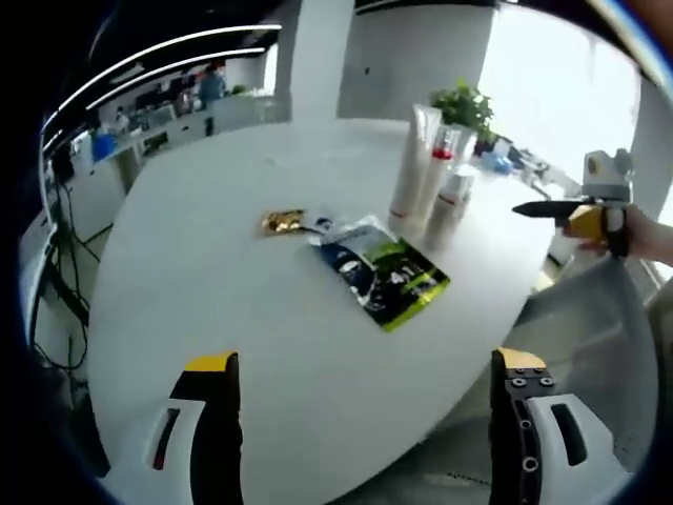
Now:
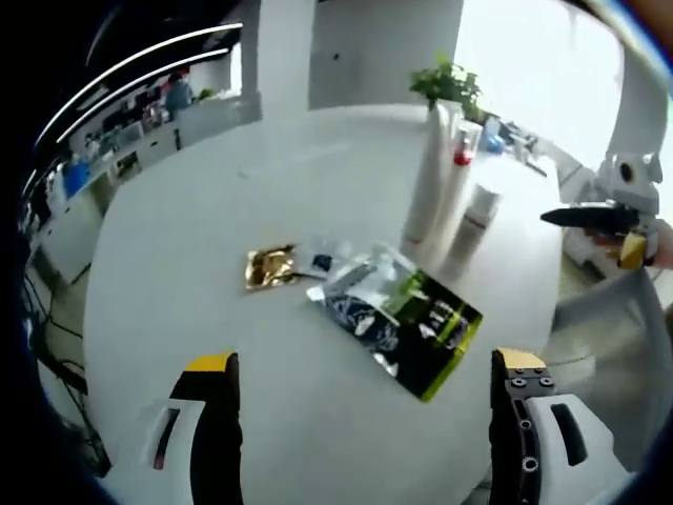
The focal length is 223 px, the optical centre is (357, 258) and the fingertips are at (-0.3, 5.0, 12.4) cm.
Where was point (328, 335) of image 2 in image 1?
[318, 272]
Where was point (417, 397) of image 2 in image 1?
[381, 326]
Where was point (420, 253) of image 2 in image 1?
[404, 227]
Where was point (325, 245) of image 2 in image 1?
[327, 213]
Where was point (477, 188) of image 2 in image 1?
[451, 174]
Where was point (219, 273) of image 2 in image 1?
[237, 223]
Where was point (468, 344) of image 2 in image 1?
[433, 298]
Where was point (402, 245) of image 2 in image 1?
[388, 219]
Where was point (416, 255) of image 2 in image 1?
[401, 228]
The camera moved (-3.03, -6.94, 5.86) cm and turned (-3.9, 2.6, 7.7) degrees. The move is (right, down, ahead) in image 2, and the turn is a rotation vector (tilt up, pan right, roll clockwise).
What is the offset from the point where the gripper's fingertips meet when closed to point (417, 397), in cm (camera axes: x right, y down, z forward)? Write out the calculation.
Same point in image 1: (381, 326)
Lens distortion: too large to triangulate
Depth ≈ 16.1 cm
Right of the camera ≈ 5.3 cm
Down from the camera ≈ 12.0 cm
From the fingertips = (right, down, depth) - fingertips = (5.3, 12.0, 16.1) - (-0.3, 5.0, 12.4) = (5.6, 7.0, 3.7) cm
Would the fingertips close on that exact spot? no
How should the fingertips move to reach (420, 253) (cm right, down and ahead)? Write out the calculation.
Same point in image 1: (404, 227)
Lens distortion: small
With the camera's turn undone = (404, 227) rotated by (3.9, -2.6, -7.7) degrees = (388, 206)
Parallax in y = 206 - 253 = -47 px
Pixels from centre = 206 - 258 = -52 px
Depth = (focal length × move down - pixels from centre × move ahead) / parallax = (223 × (-6.94) - (-52) × 5.86) / (-47) = (-1547.62 - (-304.72)) / (-47) = -1242.9 / (-47) = 26.4 cm
Right of the camera ≈ 7.7 cm
Down from the camera ≈ -0.7 cm
From the fingertips = (right, down, depth) - fingertips = (7.7, -0.7, 26.4) - (-0.3, 5.0, 12.4) = (8.0, -5.7, 14.0) cm
Would the fingertips close on that exact spot? no
